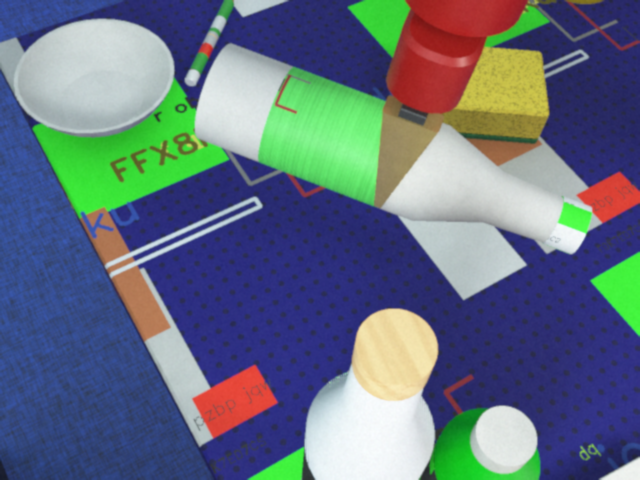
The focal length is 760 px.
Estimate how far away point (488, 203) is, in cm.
43.4
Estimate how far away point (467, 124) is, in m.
0.619
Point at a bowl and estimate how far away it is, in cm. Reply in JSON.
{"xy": [94, 77], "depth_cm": 64.7}
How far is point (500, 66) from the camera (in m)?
0.630
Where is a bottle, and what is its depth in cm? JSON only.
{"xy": [375, 406], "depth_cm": 29.2}
